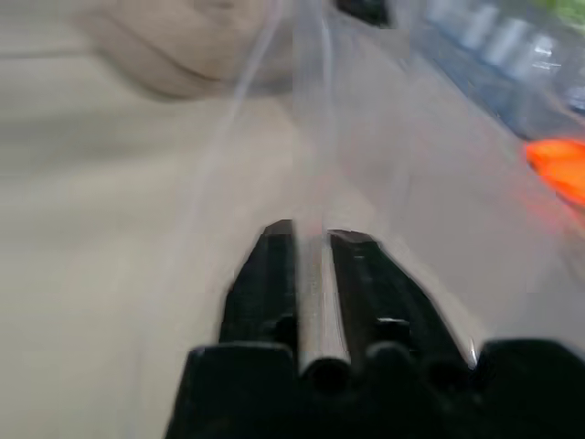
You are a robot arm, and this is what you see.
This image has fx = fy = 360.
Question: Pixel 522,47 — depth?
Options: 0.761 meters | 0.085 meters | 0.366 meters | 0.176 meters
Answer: 0.366 meters

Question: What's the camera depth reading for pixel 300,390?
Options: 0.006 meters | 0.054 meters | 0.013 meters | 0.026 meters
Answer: 0.054 meters

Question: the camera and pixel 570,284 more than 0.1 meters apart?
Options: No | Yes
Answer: Yes

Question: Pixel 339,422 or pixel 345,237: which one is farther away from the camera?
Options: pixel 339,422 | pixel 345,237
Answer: pixel 345,237

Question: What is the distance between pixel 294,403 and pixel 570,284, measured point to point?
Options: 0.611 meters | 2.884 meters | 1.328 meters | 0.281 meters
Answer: 0.281 meters

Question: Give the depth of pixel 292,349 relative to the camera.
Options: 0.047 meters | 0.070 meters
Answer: 0.070 meters

